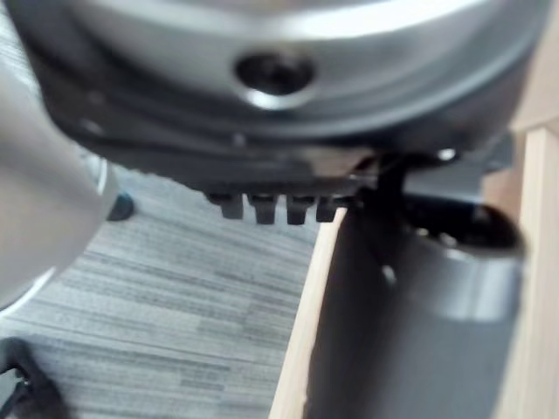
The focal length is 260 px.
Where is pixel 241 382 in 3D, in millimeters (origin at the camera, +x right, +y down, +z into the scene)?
(-113, 365, 607)

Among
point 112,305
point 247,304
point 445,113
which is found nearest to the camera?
point 445,113

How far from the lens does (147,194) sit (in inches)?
20.59

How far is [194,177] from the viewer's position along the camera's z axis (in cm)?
6.0

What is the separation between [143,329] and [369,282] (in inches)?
23.58

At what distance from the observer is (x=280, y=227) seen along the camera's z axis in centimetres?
64.1

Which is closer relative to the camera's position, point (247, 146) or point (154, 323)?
point (247, 146)

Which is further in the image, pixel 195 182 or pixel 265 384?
pixel 265 384

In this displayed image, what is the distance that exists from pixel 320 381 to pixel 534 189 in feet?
1.148

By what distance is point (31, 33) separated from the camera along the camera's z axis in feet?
0.127

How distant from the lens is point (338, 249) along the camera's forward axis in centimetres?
6.8

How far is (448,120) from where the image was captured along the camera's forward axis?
0.048 m

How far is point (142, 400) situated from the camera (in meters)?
0.528

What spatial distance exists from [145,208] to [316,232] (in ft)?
1.296

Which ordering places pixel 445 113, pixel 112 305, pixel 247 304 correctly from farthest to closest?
pixel 247 304, pixel 112 305, pixel 445 113

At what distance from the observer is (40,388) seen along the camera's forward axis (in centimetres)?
45.1

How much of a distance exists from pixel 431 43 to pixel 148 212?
57.3 cm

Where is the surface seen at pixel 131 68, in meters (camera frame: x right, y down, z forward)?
(-0.025, -0.025, 0.041)

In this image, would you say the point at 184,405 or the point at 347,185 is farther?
the point at 184,405

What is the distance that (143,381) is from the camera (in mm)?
528

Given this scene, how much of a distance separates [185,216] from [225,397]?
0.417 meters

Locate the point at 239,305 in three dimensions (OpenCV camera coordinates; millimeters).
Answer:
(-116, 185, 602)

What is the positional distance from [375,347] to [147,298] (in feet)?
1.902
